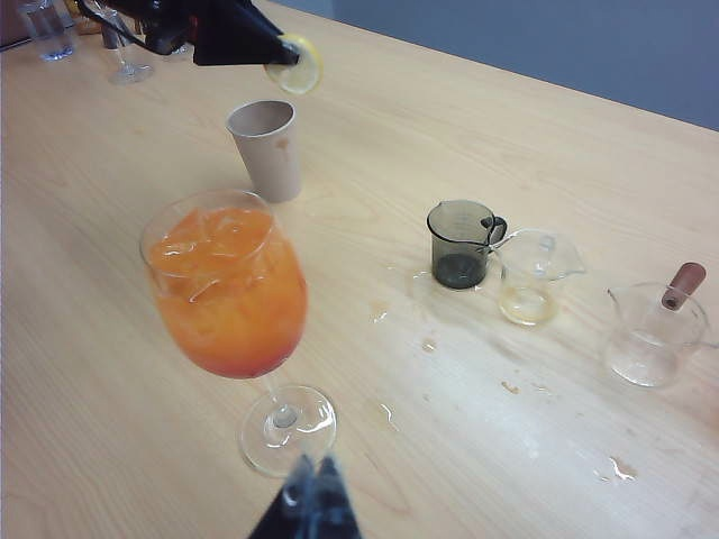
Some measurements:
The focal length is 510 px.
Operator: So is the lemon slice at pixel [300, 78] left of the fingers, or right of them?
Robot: I'm going with left.
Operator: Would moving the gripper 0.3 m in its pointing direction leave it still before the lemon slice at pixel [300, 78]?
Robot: yes
